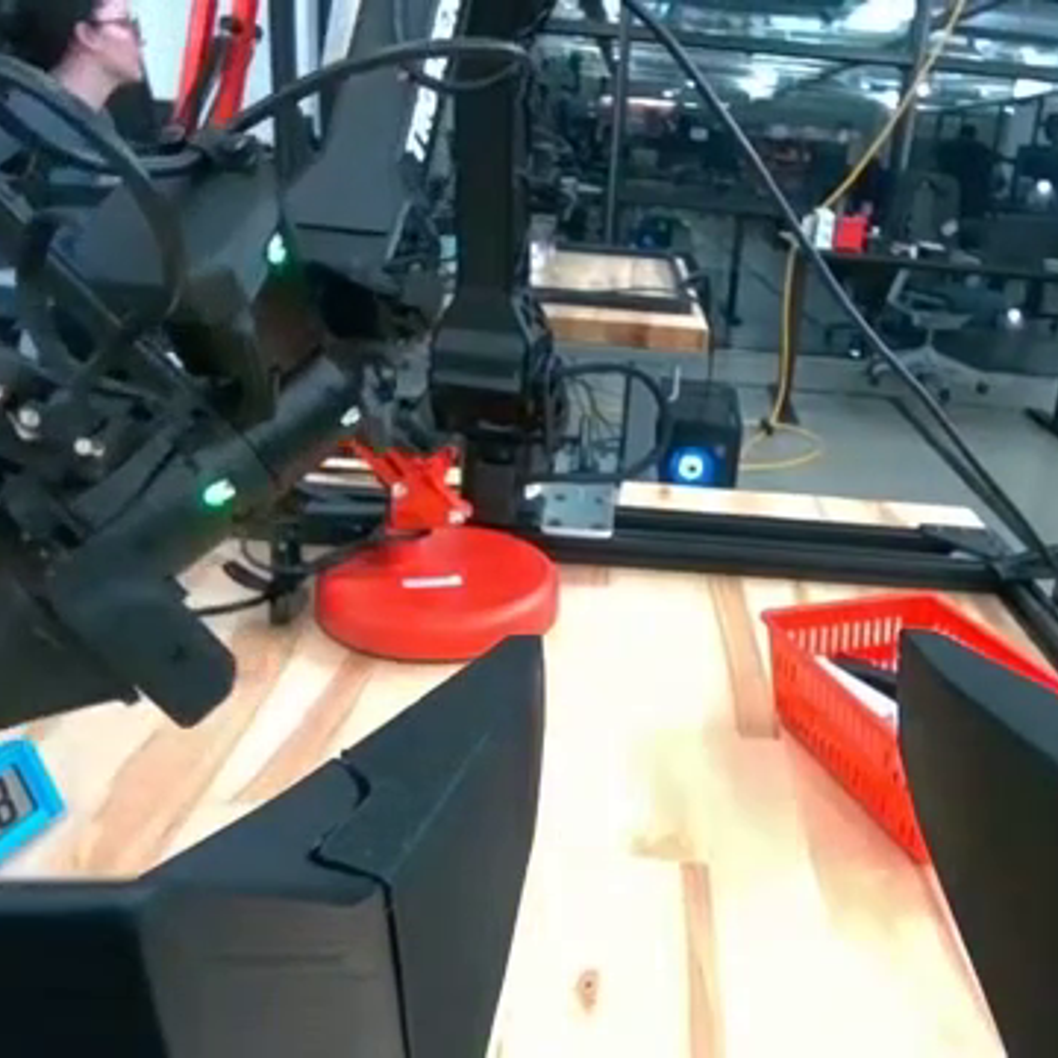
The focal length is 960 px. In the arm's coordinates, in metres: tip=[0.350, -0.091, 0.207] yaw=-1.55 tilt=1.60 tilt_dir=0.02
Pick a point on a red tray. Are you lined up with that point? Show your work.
Red tray: pixel (847, 736)
Spot straight below the gripper: below the picture
Error right in the picture ≈ 0.096 m
Error up in the picture ≈ 0.294 m
Picture right, in the arm's axes = (cos(yaw), sin(yaw)) = (cos(-1.55), sin(-1.55)) = (0.021, -1.000)
Picture up, in the arm's axes = (-sin(yaw), cos(yaw)) = (1.000, 0.021)
Move = error right * picture right + error up * picture up = 0.096 * (0.021, -1.000) + 0.294 * (1.000, 0.021) = (0.296, -0.090) m
Target = tip + move = (0.350, -0.091) + (0.296, -0.090) = (0.646, -0.181) m
Distance to move = sqrt(0.296^2 + (-0.090)^2) = 0.309 m
Lined up (within 0.02 m)? 0.309 >= 0.02, so no
